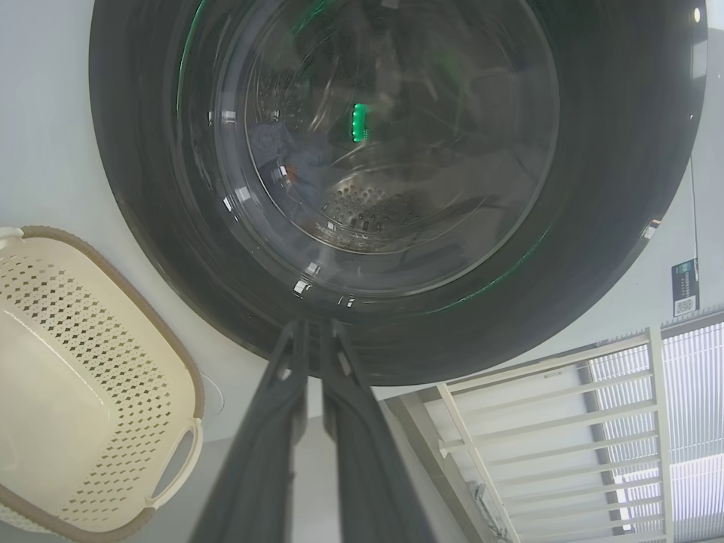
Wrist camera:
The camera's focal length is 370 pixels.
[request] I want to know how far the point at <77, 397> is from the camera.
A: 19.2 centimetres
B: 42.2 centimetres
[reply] B: 42.2 centimetres
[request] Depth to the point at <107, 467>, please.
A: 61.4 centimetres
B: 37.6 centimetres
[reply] B: 37.6 centimetres
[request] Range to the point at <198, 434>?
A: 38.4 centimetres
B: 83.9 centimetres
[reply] A: 38.4 centimetres
